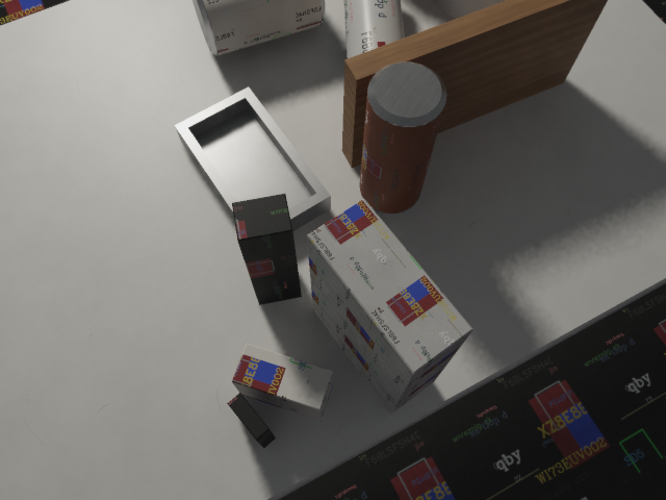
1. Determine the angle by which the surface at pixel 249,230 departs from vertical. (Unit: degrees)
roughly 90 degrees
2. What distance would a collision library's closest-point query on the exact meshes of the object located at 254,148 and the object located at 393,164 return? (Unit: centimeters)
roughly 2.9 cm
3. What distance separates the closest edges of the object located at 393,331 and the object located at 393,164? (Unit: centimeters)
roughly 6.5 cm
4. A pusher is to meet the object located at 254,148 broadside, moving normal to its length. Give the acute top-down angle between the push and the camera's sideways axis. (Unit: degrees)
roughly 34 degrees
